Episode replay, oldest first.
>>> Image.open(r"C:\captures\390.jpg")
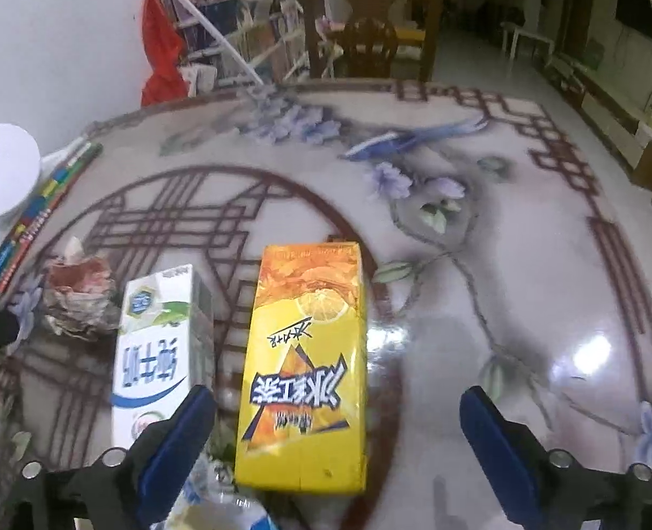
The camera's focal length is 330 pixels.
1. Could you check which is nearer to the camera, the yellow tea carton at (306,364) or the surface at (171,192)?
the yellow tea carton at (306,364)
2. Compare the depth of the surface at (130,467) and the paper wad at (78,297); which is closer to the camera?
the surface at (130,467)
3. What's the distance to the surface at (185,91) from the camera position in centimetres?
79.2 cm
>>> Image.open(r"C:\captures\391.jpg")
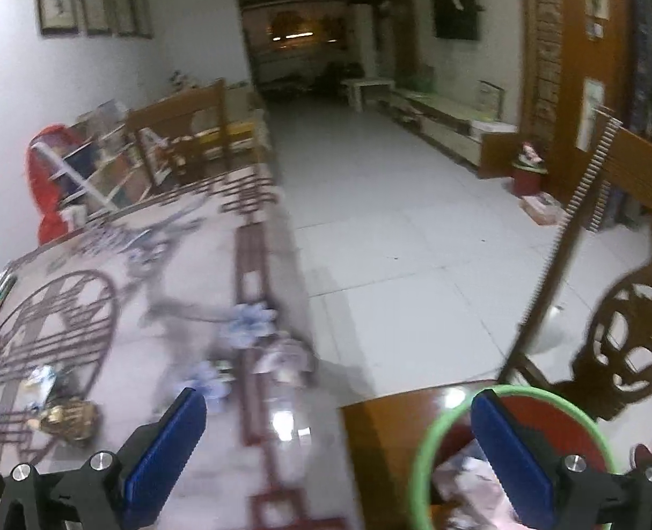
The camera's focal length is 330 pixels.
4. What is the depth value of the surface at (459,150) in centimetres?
242.9 cm
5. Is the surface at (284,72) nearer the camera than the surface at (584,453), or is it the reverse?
the surface at (584,453)
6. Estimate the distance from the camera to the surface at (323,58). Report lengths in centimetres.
463.4 cm
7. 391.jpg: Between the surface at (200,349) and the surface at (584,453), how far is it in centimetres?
46.5 cm
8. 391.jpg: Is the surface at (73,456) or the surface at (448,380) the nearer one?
the surface at (73,456)
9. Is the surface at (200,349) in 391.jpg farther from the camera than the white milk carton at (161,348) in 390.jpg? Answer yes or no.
yes
